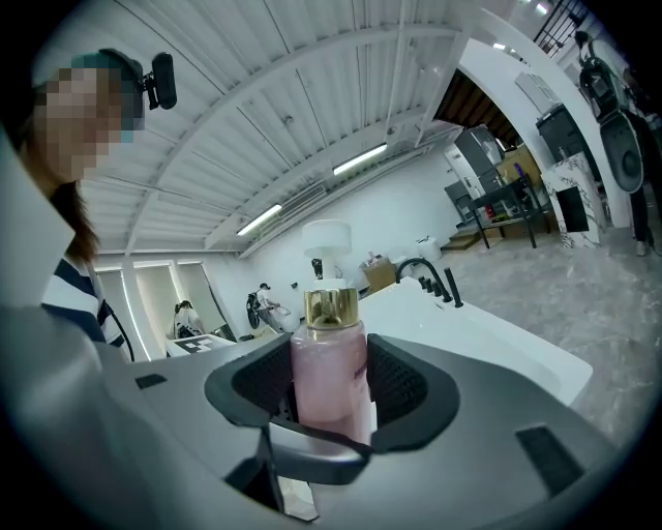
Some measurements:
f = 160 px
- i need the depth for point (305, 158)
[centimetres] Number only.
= 241.5
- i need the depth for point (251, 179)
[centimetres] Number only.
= 222.3
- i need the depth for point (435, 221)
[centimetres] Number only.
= 347.1
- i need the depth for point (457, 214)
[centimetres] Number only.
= 334.0
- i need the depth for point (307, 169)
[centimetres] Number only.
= 243.5
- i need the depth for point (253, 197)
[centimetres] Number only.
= 263.5
